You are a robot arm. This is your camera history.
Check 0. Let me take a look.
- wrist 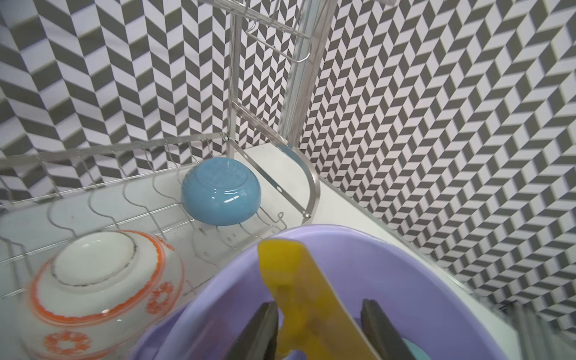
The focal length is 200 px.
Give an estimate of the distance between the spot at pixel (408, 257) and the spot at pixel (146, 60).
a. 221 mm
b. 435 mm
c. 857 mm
b

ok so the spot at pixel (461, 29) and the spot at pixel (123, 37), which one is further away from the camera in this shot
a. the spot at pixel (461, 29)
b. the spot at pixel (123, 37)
a

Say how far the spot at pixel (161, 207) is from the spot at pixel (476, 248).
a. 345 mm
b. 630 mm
b

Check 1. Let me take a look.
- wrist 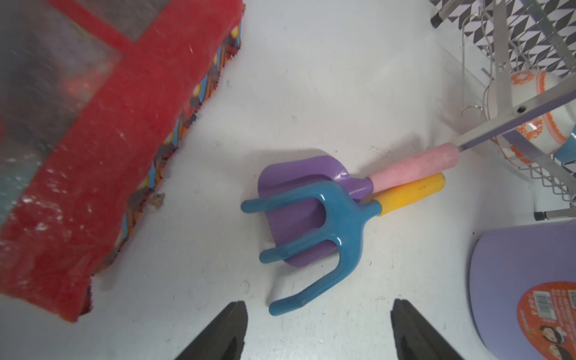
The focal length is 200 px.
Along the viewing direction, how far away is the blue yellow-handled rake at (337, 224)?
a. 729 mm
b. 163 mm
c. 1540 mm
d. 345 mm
b

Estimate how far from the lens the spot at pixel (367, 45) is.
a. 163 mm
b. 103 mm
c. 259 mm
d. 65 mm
c

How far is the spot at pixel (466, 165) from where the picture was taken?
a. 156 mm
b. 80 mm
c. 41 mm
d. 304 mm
d

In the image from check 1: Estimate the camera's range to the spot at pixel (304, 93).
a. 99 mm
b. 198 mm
b

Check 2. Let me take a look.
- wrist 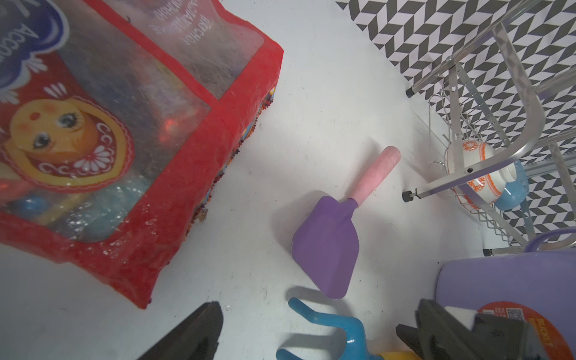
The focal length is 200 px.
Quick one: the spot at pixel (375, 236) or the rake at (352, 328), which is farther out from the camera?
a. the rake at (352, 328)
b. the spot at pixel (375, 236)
b

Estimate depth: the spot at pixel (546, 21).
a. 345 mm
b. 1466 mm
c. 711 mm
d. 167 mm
a

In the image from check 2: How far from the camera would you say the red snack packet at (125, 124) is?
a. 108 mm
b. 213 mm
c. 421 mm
a

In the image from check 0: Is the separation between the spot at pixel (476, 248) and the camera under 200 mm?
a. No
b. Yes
a

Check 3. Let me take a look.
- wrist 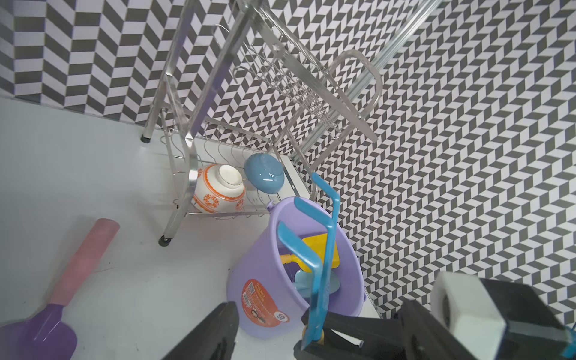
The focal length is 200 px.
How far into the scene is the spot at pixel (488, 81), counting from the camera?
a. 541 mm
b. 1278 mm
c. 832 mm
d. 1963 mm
a

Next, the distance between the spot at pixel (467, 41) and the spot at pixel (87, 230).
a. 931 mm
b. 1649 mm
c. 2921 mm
a

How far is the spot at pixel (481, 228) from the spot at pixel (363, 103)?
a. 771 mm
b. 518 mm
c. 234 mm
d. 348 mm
b

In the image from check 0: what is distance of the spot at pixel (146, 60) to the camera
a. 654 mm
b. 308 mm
b

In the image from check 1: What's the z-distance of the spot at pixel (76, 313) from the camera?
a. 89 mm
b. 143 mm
a

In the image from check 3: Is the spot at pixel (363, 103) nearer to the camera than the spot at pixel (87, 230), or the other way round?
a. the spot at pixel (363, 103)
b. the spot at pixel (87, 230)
b

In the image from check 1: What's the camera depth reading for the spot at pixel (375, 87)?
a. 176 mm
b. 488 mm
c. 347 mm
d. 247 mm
d

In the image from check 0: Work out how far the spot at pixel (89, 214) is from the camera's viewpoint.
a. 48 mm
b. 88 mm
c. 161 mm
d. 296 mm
d

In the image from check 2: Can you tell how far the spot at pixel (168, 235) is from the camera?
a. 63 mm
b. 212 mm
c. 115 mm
c

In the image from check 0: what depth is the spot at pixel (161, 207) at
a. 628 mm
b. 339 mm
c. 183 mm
b

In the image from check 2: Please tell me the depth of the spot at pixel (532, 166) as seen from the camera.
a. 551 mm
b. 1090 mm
a

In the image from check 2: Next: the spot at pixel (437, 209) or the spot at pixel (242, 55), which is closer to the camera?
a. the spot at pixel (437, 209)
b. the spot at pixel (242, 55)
b

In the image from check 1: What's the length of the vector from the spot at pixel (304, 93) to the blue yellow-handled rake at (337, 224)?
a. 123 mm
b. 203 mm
a

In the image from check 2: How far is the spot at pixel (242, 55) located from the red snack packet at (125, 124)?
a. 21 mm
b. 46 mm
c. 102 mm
c

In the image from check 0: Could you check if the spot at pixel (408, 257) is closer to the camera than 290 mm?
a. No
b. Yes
b

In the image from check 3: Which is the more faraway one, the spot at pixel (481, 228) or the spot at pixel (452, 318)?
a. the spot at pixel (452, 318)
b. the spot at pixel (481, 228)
b

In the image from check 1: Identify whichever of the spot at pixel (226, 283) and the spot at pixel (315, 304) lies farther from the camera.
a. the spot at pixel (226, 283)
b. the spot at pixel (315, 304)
b

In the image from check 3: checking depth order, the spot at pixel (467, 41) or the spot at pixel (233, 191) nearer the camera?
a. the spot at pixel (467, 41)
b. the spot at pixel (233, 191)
b

